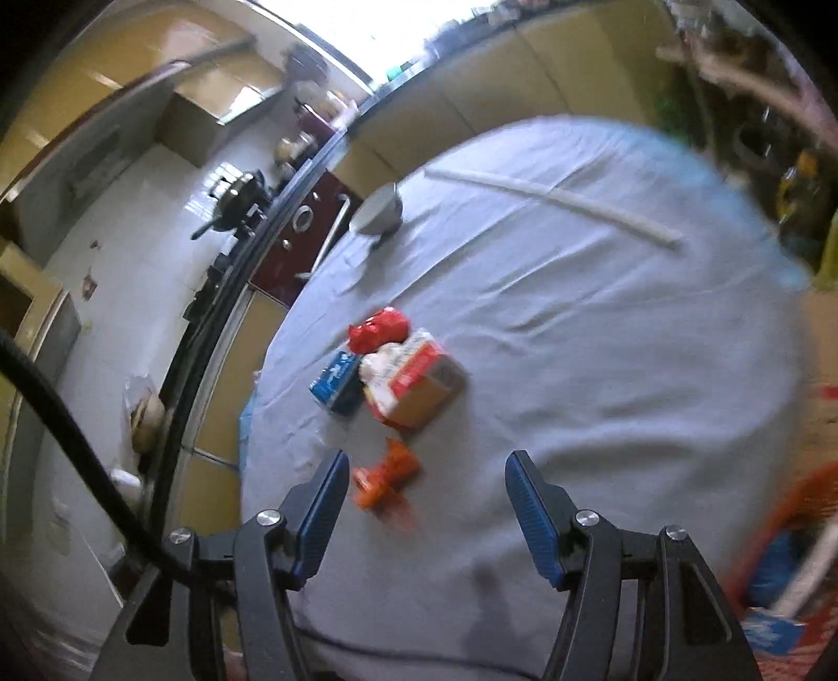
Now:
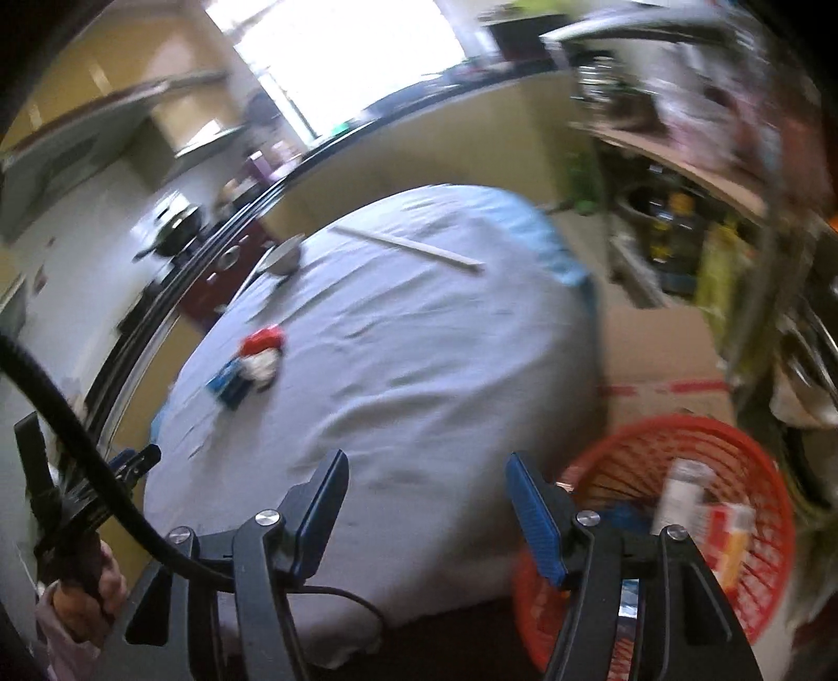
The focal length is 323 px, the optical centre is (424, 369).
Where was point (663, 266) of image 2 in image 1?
[784, 226]
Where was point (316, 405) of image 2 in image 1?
[485, 433]
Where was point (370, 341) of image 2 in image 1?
[550, 340]
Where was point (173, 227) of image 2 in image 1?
[232, 195]
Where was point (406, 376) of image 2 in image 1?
[622, 405]
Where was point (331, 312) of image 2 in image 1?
[472, 289]
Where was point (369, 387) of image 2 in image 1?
[567, 415]
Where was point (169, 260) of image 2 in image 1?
[233, 230]
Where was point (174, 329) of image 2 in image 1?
[252, 305]
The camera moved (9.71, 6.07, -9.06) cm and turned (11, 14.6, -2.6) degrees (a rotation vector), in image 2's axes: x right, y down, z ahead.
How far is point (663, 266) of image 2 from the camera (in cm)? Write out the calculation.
In image 1: (784, 226)
Lens distortion: too large to triangulate
Depth by eye ~ 59.8 cm
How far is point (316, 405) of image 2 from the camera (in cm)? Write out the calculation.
In image 1: (485, 433)
Lens distortion: small
Corrected for the turn = (485, 433) rotated by (-11, -14.6, 2.6) degrees = (398, 501)
Disparity in y = 501 - 405 = 96 px
Pixels from centre = 501 - 369 = 132 px
Depth = (focal length * move down - pixels from centre * move ahead) / disparity = (323 * 6.07 - 132 * (-9.06)) / 96 = (1960.61 - (-1195.92)) / 96 = 3156.53 / 96 = 32.9 cm
